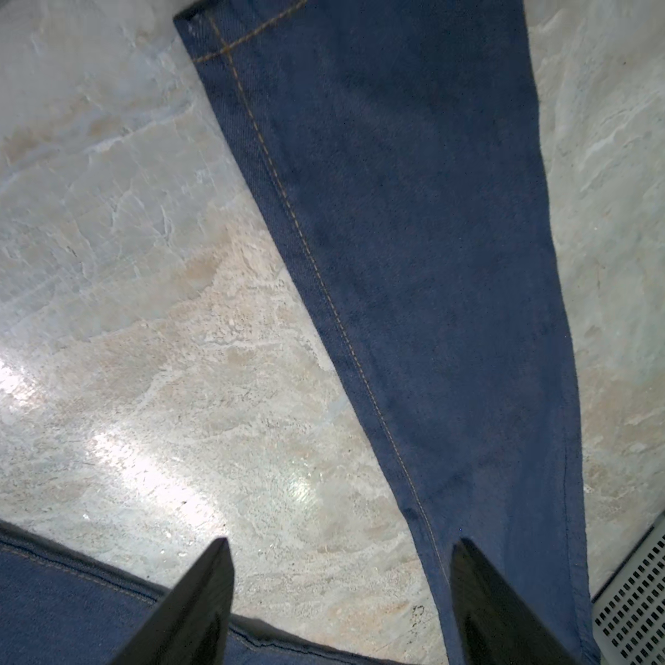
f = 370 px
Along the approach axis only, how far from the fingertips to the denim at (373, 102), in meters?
0.143 meters
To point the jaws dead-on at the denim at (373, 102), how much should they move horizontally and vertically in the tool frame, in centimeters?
1.5 centimeters to the right, 10.2 centimeters up
